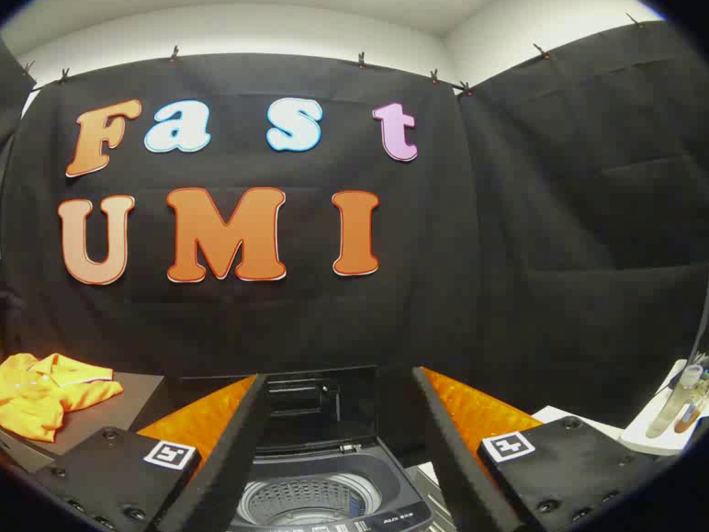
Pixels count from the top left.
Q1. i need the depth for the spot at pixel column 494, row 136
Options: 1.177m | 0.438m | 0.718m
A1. 1.177m

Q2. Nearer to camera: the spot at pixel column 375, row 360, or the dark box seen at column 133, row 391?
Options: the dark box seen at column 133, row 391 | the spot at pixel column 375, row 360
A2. the dark box seen at column 133, row 391

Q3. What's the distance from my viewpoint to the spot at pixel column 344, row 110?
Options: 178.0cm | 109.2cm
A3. 109.2cm

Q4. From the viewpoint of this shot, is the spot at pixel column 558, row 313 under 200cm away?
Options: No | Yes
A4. Yes

